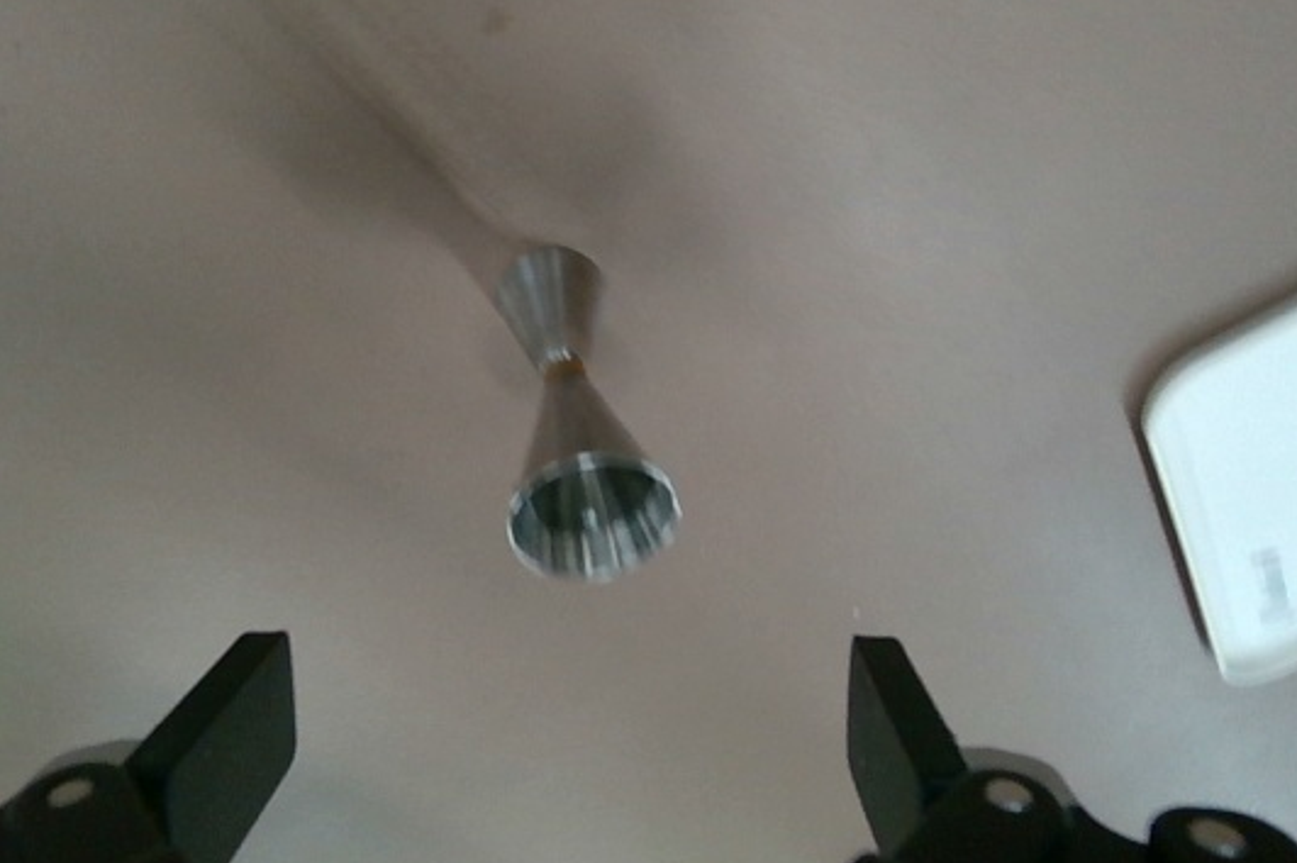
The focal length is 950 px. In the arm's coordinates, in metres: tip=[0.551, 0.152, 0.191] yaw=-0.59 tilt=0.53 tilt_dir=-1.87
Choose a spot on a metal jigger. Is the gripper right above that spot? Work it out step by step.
Metal jigger: at (591, 508)
Going straight down, the gripper lands at: (498, 201)
Gap right in the image ~ 0.016 m
Gap up in the image ~ -0.052 m
Image right, in the arm's axes = (cos(yaw), sin(yaw)) = (cos(-0.59), sin(-0.59)) = (0.831, -0.556)
Image up, in the arm's axes = (-sin(yaw), cos(yaw)) = (0.556, 0.831)
Move = gap right * image right + gap up * image up = 0.016 * (0.831, -0.556) + (-0.052) * (0.556, 0.831) = (-0.016, -0.052) m
New position = tip + move = (0.551, 0.152) + (-0.016, -0.052) = (0.535, 0.100) m
Length of the move = sqrt((-0.016)**2 + (-0.052)**2) = 0.054 m
Lined up (within 0.02 m)? 0.054 >= 0.02, so no
